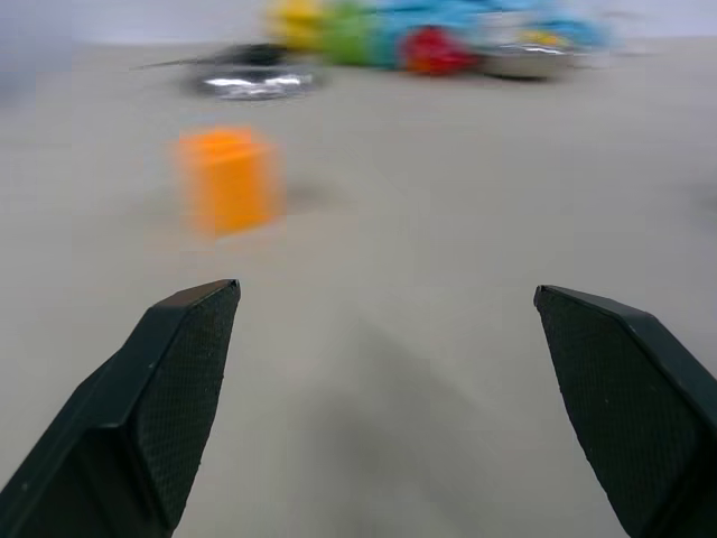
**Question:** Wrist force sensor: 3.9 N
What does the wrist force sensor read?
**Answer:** The wrist force sensor reads 3.9 N.

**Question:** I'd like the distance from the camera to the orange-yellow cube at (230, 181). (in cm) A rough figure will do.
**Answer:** 21 cm

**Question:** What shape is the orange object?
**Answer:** Roughly a cube or block.

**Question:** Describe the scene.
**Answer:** Two dark gripper fingers reach in from the lower corners over a plain, pale surface. A blurry orange block sits by itself on the left. Further back are a shiny silver item with something black on it and a cluster of colorful objects in yellow, green, blue and red.

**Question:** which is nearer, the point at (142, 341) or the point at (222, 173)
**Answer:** the point at (142, 341)

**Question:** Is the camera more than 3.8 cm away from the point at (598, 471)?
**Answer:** yes

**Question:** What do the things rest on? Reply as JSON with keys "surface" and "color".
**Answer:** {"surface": "flat, plain surface", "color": "light grey"}

